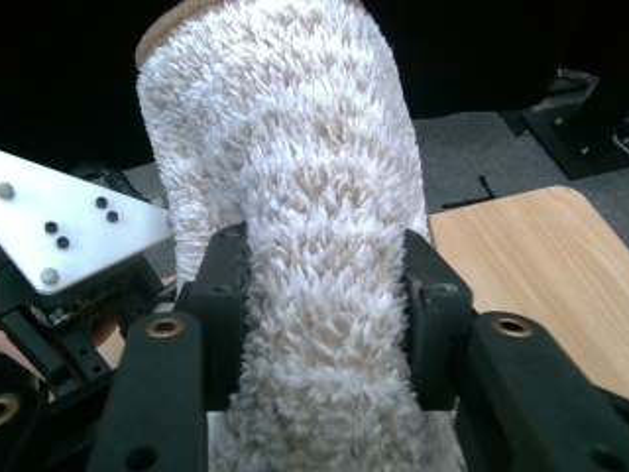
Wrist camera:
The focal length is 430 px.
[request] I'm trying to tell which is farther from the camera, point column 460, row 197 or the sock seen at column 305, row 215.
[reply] point column 460, row 197
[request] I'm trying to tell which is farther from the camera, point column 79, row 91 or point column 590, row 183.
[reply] point column 590, row 183
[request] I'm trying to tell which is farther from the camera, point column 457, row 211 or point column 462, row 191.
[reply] point column 462, row 191
